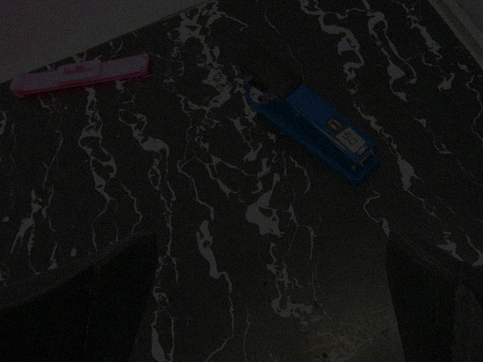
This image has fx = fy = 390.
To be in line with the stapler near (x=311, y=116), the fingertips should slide 27 millimeters right.
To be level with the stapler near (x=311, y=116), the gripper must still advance 164 millimeters.
